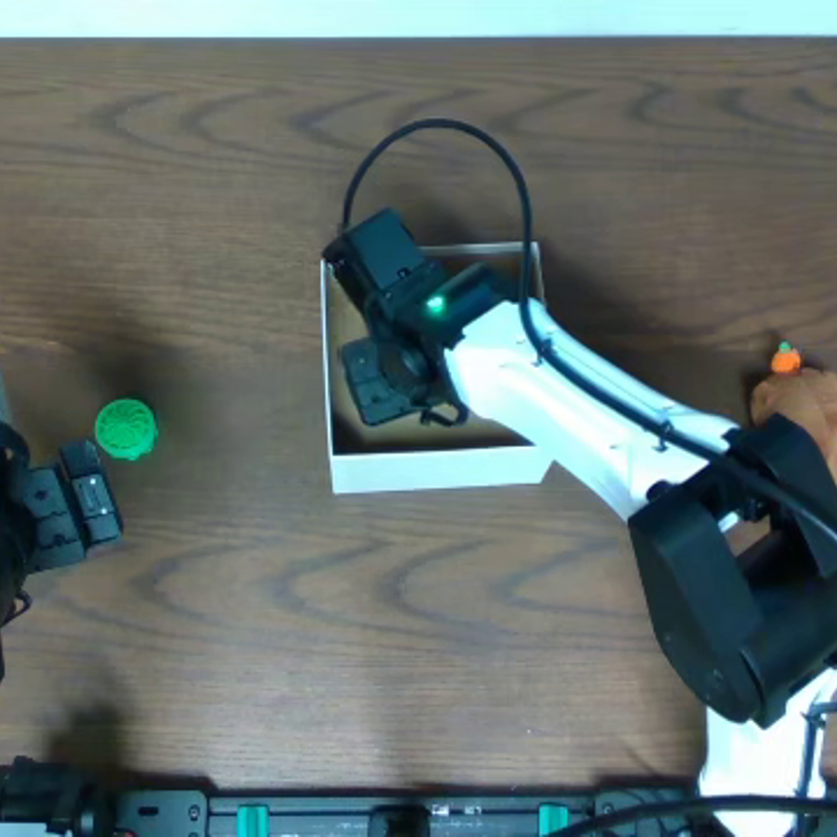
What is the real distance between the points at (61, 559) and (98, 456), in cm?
6.5
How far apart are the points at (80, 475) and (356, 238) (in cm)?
23.5
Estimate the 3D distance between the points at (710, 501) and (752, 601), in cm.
5.1
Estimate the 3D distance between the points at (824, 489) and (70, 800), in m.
0.492
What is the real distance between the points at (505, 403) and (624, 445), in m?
0.097
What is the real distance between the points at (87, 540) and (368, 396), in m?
0.259
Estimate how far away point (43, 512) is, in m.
0.623
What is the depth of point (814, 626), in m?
0.498
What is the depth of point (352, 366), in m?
0.819
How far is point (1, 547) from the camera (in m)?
0.570
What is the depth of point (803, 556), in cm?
51.0
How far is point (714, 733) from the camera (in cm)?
61.5
